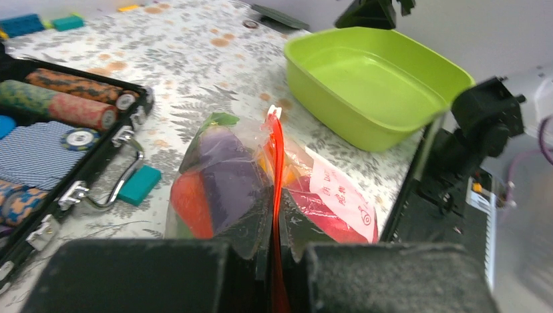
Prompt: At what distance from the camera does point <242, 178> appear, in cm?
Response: Approx. 16.4 cm.

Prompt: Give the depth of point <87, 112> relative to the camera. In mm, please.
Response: Approx. 369 mm.

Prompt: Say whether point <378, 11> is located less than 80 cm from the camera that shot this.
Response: Yes.

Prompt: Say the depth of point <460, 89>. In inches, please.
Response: Approx. 23.0 in.

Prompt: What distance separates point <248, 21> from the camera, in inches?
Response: Approx. 29.7 in.

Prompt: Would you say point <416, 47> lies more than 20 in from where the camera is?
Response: Yes.

